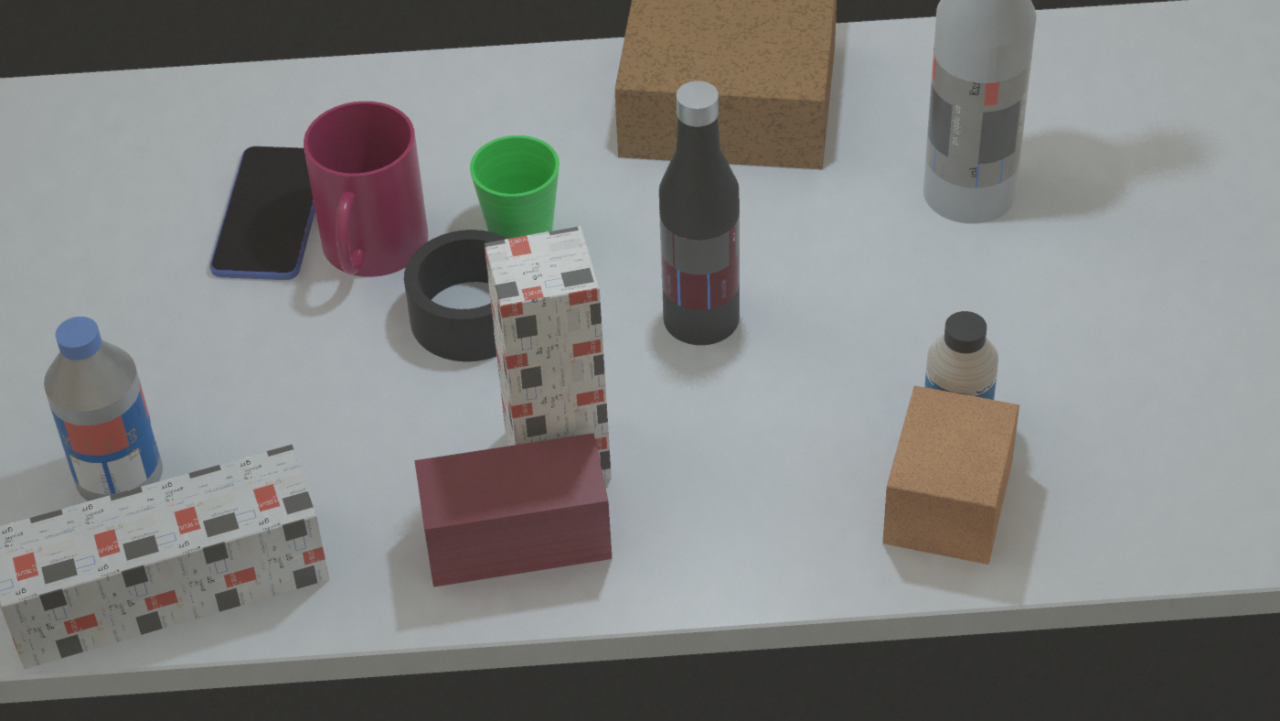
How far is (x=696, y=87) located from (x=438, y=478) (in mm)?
334

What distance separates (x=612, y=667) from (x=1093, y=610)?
0.993m

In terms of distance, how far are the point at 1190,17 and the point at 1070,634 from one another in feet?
2.581

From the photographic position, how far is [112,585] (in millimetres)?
1648

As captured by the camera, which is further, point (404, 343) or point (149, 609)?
point (404, 343)

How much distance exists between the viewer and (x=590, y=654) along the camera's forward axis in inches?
66.82

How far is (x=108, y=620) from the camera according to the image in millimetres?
1673

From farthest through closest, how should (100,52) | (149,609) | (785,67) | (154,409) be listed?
1. (100,52)
2. (785,67)
3. (154,409)
4. (149,609)

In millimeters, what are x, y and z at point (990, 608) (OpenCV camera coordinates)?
(247, 175, 1690)

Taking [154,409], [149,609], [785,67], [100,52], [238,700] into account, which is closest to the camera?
[149,609]

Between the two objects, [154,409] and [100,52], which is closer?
[154,409]

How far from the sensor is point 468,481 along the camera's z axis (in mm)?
1696

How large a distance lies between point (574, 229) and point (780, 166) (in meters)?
0.374

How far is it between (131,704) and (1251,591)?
1.352 m

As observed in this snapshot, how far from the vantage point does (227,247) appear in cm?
194.6

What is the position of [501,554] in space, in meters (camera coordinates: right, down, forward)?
(-0.098, 0.137, 1.703)

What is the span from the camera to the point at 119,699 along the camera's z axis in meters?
2.605

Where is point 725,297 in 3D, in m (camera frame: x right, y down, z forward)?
(0.065, -0.048, 1.838)

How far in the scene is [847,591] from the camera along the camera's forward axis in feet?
5.587

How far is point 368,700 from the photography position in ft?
8.510

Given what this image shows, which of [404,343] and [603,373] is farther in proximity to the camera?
[404,343]

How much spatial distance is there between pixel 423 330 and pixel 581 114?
295 mm

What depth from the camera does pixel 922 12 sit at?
3.345m
